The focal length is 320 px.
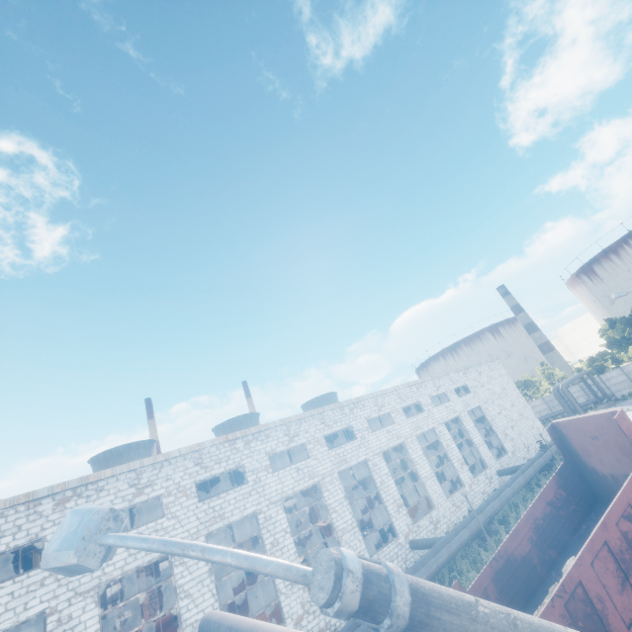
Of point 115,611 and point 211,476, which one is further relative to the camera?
point 115,611

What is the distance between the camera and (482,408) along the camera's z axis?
3430 centimetres

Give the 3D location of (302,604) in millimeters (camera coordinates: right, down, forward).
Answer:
(-716, 15101, 16369)

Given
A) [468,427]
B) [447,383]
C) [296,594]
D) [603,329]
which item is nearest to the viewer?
[296,594]

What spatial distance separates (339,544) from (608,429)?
16.1 metres

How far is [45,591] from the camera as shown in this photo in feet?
40.7

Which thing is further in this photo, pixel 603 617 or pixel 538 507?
pixel 538 507

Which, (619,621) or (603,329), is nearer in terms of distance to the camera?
(619,621)

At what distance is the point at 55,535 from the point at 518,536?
41.0 feet

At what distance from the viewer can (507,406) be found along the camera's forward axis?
3729cm

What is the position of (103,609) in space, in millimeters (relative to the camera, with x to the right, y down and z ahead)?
(-17243, 23985, 25592)

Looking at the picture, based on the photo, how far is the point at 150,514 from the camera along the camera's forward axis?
29659mm

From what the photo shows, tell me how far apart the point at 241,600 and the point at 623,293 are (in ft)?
126

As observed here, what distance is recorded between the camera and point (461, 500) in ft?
84.1

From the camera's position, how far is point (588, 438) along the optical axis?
10.0 meters

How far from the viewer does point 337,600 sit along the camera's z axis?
1.43 m

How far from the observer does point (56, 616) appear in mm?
12222

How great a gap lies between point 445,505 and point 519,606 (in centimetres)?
1700

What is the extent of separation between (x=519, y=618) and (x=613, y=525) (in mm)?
8947

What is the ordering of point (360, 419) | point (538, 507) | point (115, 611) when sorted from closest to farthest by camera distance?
1. point (538, 507)
2. point (360, 419)
3. point (115, 611)

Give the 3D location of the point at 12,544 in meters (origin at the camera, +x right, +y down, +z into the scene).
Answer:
(-12.18, 9.24, 12.67)

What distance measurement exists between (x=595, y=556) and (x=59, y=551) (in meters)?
10.6

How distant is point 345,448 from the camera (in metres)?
22.9
